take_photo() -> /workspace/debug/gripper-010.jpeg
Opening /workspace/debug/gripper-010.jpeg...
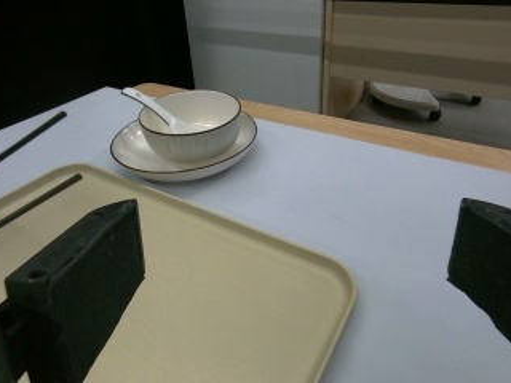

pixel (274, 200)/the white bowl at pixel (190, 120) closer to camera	pixel (274, 200)
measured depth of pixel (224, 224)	32.6 cm
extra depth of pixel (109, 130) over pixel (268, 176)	13.1 cm
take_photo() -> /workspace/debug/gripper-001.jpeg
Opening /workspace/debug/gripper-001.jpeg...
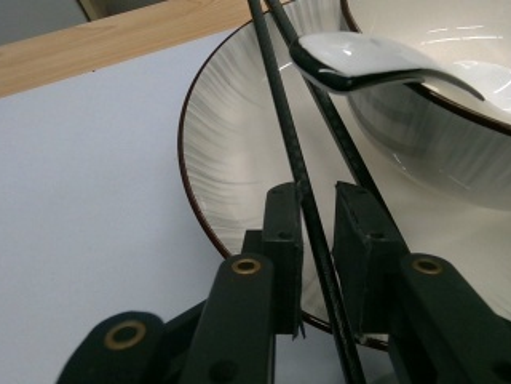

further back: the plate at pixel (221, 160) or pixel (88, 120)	pixel (88, 120)
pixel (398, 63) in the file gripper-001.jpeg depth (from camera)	6.8 cm
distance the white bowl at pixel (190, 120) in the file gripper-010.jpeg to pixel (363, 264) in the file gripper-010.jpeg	27.0 cm
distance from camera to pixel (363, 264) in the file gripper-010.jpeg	28.6 cm
